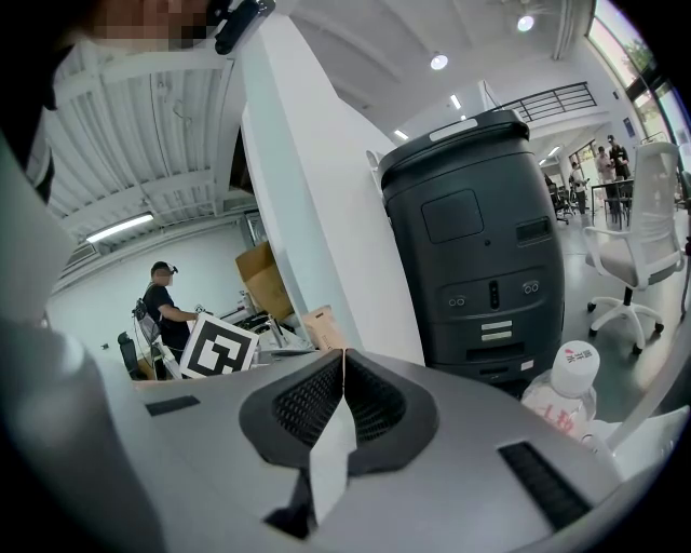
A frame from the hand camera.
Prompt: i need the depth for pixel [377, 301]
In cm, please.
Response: 38.9 cm

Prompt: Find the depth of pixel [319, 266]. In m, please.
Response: 0.359 m

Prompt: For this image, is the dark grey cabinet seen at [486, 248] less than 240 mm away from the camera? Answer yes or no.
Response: No

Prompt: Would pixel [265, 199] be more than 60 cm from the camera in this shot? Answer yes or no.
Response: Yes

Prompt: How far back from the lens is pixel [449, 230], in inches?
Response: 16.4 in

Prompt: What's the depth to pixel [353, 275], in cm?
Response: 34.8 cm

